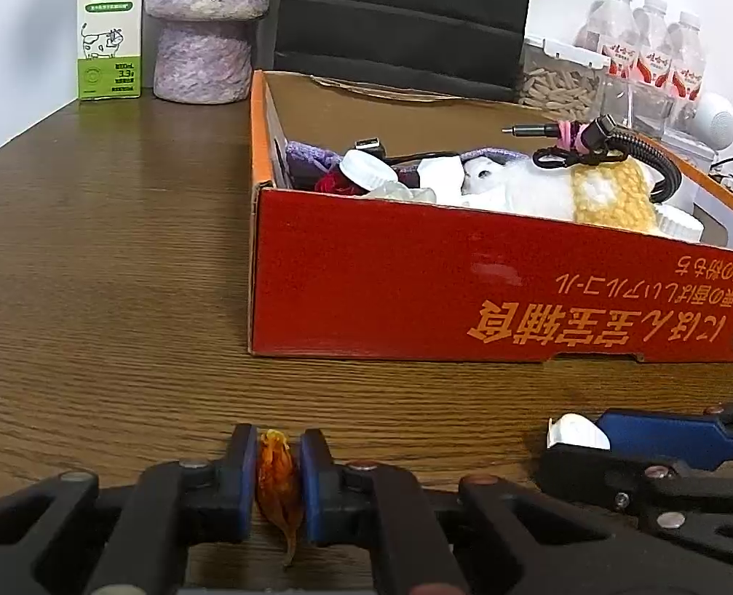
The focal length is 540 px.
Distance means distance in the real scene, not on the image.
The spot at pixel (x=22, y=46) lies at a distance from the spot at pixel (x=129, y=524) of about 738 mm.
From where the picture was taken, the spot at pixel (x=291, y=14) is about 486 mm away.
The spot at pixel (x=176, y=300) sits 235 mm from the camera.
